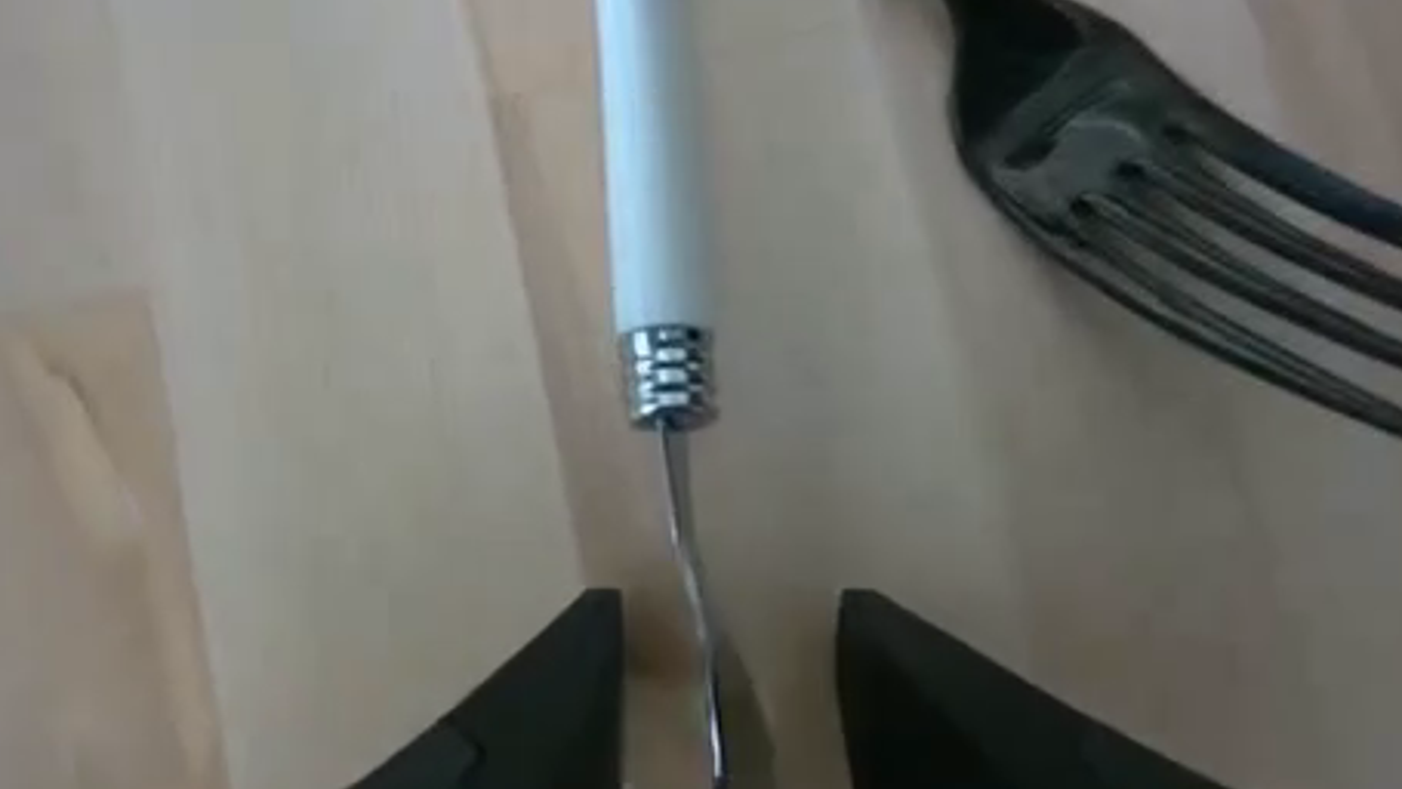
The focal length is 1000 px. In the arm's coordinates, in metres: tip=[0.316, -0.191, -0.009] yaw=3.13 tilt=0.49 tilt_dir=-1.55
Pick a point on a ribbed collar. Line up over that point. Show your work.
Ribbed collar: pixel (670, 377)
Where the gripper would land: (735, 633)
Error right in the picture ≈ -0.007 m
Error up in the picture ≈ 0.027 m
Picture right, in the arm's axes = (cos(yaw), sin(yaw)) = (cos(3.13), sin(3.13)) = (-1.000, 0.012)
Picture up, in the arm's axes = (-sin(yaw), cos(yaw)) = (-0.012, -1.000)
Move = error right × picture right + error up × picture up = -0.007 × (-1.000, 0.012) + 0.027 × (-0.012, -1.000) = (0.007, -0.027) m
Goal = tip + move = (0.316, -0.191) + (0.007, -0.027) = (0.323, -0.218) m
Length of the move = √(0.007² + (-0.027)²) = 0.028 m
Lined up to begin with (within 0.02 m)? 0.028 ≥ 0.02, so no
